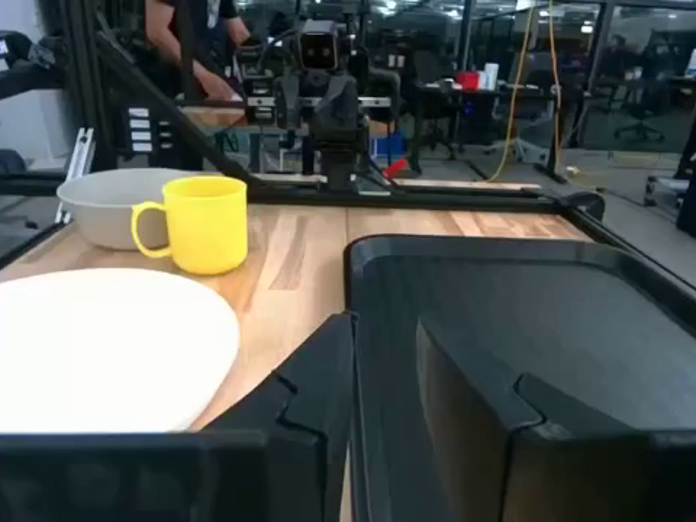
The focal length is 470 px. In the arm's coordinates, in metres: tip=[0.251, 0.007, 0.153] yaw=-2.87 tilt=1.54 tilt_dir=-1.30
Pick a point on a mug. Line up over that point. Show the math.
Mug: at (205, 232)
Spot straight below the gripper: below the image
Error right in the image ≈ -0.159 m
Error up in the image ≈ 0.353 m
Image right, in the arm's axes = (cos(yaw), sin(yaw)) = (cos(-2.87), sin(-2.87)) = (-0.963, -0.268)
Image up, in the arm's axes = (-sin(yaw), cos(yaw)) = (0.268, -0.963)
Move = error right · image right + error up · image up = -0.159 · (-0.963, -0.268) + 0.353 · (0.268, -0.963) = (0.248, -0.297) m
New position = tip + move = (0.251, 0.007) + (0.248, -0.297) = (0.499, -0.290) m
Distance to move = √(0.248² + (-0.297)²) = 0.387 m
Lined up before the move (within 0.02 m)? 0.387 ≥ 0.02, so no
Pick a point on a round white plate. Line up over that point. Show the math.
Round white plate: at (83, 350)
Spot straight below the gripper: below the image
Error right in the image ≈ -0.225 m
Error up in the image ≈ 0.222 m
Image right, in the arm's axes = (cos(yaw), sin(yaw)) = (cos(-2.87), sin(-2.87)) = (-0.963, -0.268)
Image up, in the arm's axes = (-sin(yaw), cos(yaw)) = (0.268, -0.963)
Move = error right · image right + error up · image up = -0.225 · (-0.963, -0.268) + 0.222 · (0.268, -0.963) = (0.276, -0.153) m
New position = tip + move = (0.251, 0.007) + (0.276, -0.153) = (0.527, -0.146) m
Distance to move = √(0.276² + (-0.153)²) = 0.316 m
Lined up before the move (within 0.02 m)? 0.316 ≥ 0.02, so no
